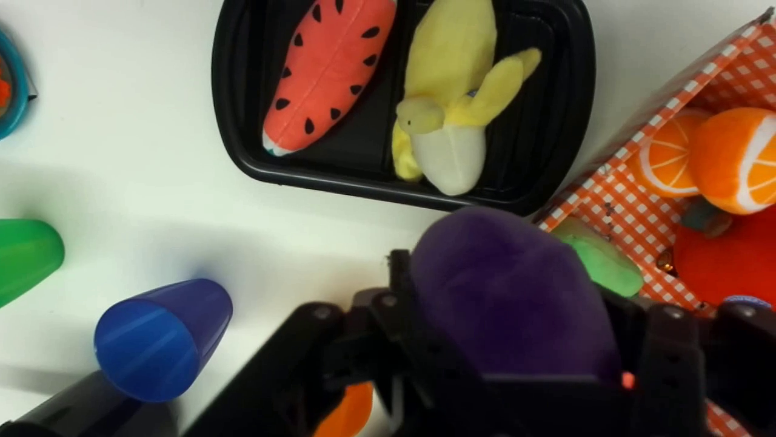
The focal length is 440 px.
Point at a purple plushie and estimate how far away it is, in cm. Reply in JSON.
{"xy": [507, 292], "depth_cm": 12.3}
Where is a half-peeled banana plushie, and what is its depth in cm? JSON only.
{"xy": [462, 88], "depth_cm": 26.9}
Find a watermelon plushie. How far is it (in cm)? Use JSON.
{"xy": [343, 29], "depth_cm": 26.9}
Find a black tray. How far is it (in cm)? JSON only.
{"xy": [343, 165], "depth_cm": 34.6}
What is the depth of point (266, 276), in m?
0.376
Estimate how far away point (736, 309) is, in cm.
11.6
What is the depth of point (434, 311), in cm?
12.2
